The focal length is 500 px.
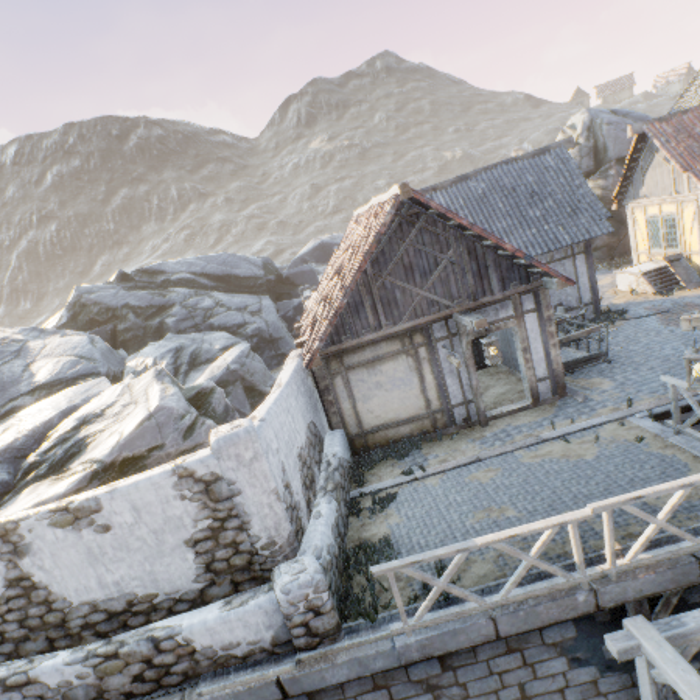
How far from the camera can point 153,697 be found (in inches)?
268

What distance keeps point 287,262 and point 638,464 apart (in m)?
53.0

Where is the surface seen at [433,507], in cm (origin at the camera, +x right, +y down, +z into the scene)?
(161, 314, 977)

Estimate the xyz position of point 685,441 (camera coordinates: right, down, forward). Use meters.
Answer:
(6.19, 1.74, 9.76)

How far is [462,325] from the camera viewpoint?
11.8m

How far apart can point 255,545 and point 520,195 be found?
1506 centimetres

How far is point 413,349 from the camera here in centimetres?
1228

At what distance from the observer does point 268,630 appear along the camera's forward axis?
687 centimetres

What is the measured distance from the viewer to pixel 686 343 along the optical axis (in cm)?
1428

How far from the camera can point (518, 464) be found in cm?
1052

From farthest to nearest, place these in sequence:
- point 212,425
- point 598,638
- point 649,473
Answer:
point 212,425 > point 649,473 > point 598,638

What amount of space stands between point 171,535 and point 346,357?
6091 millimetres

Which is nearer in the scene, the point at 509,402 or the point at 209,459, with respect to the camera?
the point at 209,459

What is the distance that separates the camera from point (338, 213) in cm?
7688

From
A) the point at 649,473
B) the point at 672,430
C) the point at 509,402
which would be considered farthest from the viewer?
the point at 509,402

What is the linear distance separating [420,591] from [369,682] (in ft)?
4.91

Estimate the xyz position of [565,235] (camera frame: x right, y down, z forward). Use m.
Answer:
(6.81, -3.57, 16.98)

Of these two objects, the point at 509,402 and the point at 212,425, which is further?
the point at 509,402

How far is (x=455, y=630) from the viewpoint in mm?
6782

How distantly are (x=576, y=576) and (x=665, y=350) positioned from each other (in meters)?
9.47

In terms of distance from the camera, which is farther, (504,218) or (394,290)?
(504,218)

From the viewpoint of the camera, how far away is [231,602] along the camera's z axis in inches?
275

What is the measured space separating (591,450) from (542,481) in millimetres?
1412
